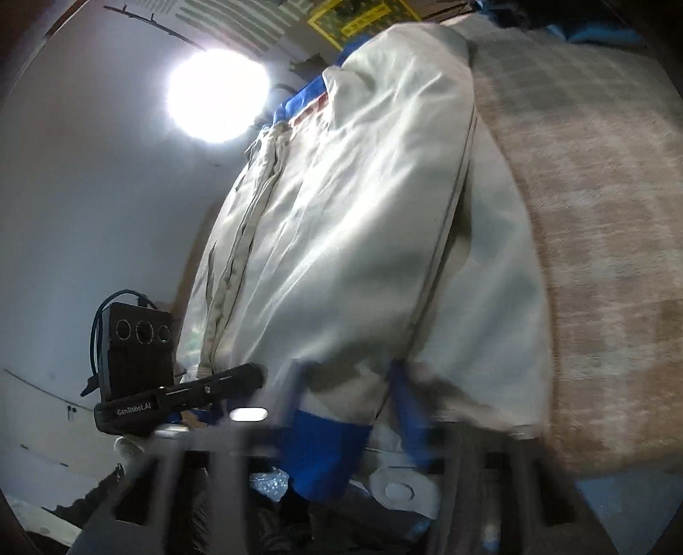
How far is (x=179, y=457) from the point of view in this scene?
5.5cm

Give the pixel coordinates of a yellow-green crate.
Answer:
(363, 21)

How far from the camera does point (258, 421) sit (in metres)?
0.075

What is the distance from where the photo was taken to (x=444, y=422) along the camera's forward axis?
0.072m

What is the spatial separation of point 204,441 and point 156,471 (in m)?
0.020

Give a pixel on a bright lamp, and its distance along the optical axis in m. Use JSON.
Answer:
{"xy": [217, 94], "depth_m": 0.582}

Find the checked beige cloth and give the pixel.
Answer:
[598, 205]

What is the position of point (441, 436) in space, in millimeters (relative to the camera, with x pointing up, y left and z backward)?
(-45, -31, -68)

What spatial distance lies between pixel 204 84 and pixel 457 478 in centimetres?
95.8

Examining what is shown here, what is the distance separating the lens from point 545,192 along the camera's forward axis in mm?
102

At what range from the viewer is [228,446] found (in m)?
0.062

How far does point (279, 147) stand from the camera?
0.368 m

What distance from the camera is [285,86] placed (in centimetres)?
93.8

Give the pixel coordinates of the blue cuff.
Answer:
(324, 452)

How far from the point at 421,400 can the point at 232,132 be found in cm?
91.1

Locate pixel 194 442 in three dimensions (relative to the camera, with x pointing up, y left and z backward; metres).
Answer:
(-0.047, 0.045, -0.062)

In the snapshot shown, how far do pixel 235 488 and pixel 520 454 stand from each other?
78mm

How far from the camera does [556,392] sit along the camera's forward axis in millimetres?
74
